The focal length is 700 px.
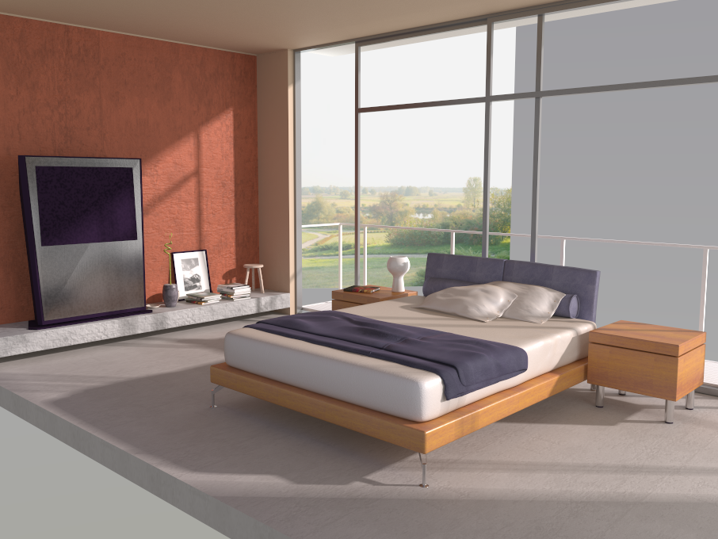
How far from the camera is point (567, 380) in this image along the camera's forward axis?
16.3 ft

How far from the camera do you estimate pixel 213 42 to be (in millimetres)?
7800

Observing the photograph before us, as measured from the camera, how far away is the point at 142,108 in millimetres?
7523

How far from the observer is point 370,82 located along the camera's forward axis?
25028mm

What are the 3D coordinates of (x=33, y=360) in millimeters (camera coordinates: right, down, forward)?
(-2965, 826, 6426)

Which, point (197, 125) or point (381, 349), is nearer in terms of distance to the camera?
point (381, 349)

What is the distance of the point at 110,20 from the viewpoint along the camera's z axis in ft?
22.1

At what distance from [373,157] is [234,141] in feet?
56.6

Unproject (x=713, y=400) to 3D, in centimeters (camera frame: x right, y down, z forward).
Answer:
(267, 99, 530)

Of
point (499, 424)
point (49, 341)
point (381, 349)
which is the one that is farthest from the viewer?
point (49, 341)

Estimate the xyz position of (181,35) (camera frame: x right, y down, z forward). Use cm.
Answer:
(-188, -248, 742)

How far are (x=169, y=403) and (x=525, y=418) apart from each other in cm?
258

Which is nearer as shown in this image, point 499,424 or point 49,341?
point 499,424

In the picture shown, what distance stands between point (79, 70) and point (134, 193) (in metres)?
1.33

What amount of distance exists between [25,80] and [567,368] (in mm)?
5511

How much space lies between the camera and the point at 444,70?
2530 centimetres

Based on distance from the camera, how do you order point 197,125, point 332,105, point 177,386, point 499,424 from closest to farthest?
point 499,424 → point 177,386 → point 197,125 → point 332,105

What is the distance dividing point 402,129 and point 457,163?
7.91 ft

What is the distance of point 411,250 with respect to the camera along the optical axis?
2599 centimetres

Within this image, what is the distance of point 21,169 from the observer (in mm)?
6326

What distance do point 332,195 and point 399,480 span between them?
21841mm

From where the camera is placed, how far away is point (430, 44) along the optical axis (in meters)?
25.1

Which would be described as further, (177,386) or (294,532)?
(177,386)
